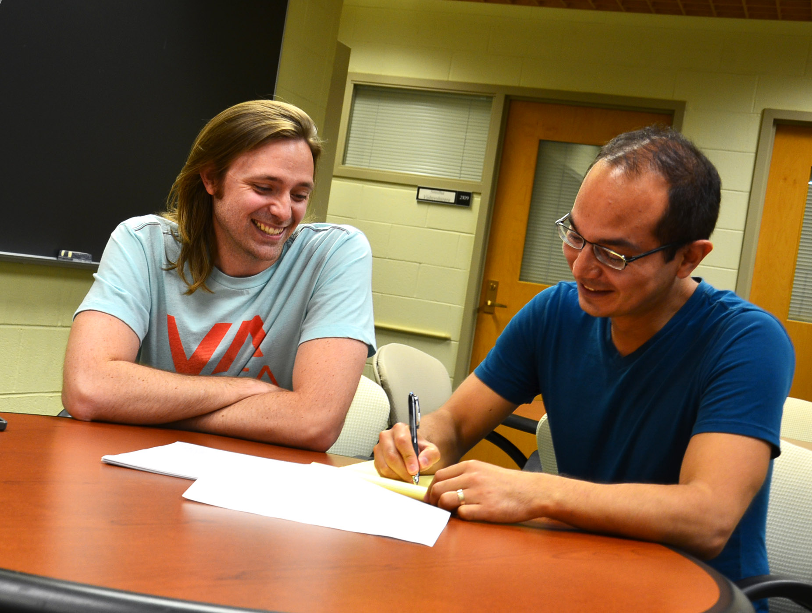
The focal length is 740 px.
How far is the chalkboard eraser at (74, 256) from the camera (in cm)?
281.4
